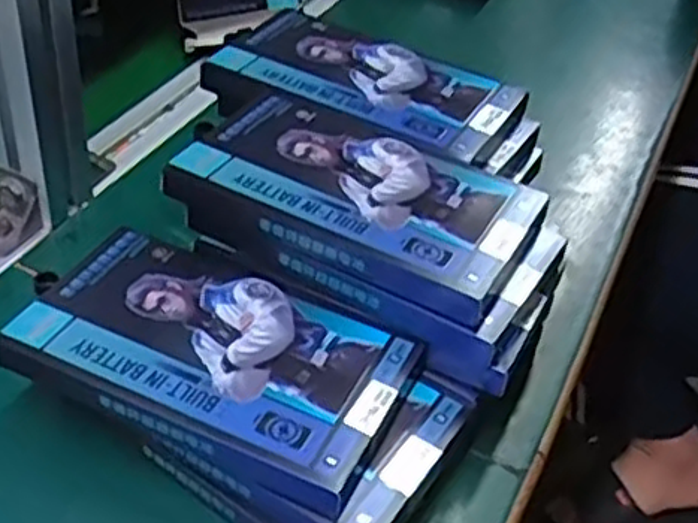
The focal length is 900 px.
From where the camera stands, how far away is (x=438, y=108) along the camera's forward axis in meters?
0.50

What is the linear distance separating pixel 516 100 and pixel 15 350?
0.30 m

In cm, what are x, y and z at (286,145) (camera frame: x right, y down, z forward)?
(-3.2, -5.8, 45.7)

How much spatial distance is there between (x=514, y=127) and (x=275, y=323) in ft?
0.66

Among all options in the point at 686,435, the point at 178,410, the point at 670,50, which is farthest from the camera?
the point at 686,435

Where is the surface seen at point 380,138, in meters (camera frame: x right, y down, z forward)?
(0.016, -0.064, 0.473)

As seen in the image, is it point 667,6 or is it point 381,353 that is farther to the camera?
point 667,6

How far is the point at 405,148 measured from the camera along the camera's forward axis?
18.36 inches

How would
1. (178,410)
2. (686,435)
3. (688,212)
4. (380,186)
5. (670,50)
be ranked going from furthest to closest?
(686,435) > (688,212) > (670,50) > (380,186) > (178,410)

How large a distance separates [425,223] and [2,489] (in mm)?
225

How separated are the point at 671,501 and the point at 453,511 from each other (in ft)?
2.62

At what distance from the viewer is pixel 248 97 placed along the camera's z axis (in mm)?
513

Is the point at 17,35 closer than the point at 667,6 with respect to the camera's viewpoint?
Yes

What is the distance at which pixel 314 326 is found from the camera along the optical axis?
40.8 cm

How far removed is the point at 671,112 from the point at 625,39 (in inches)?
5.24

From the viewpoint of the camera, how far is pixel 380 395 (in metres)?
0.38

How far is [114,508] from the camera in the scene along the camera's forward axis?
1.270 ft

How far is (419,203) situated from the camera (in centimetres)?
43.0

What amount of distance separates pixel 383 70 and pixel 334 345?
7.72 inches

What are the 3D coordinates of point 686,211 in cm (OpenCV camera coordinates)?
(36.6, -5.4, 98.6)

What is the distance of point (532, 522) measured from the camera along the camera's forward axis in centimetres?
118.1

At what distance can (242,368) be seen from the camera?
382 mm

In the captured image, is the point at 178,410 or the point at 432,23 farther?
the point at 432,23
